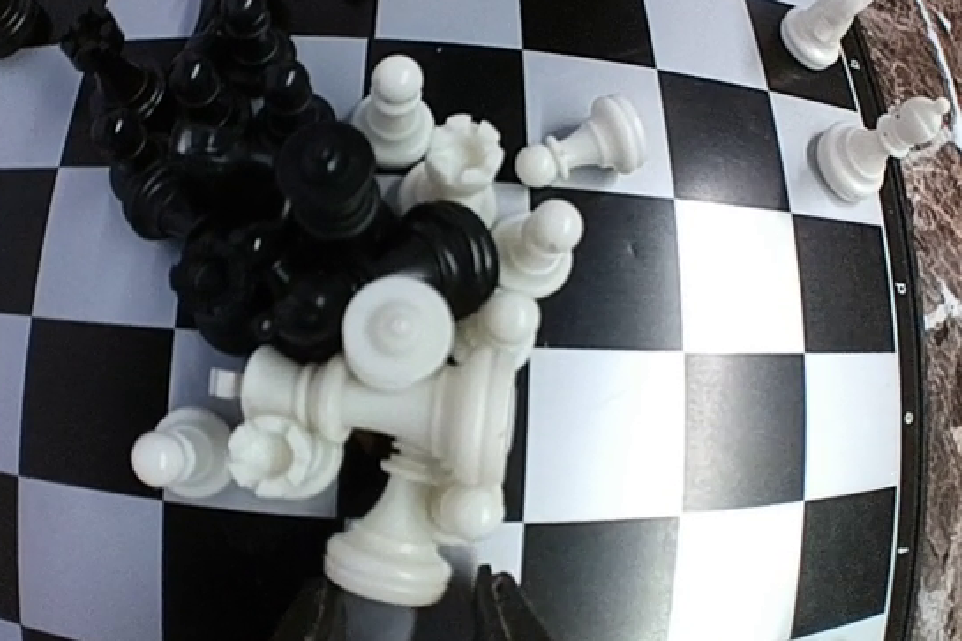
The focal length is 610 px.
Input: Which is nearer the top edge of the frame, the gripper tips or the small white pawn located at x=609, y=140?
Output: The small white pawn located at x=609, y=140
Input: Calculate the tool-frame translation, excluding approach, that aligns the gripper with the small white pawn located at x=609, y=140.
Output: Right by 0.036 m and up by 0.068 m
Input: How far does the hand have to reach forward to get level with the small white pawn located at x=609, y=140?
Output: 0.043 m
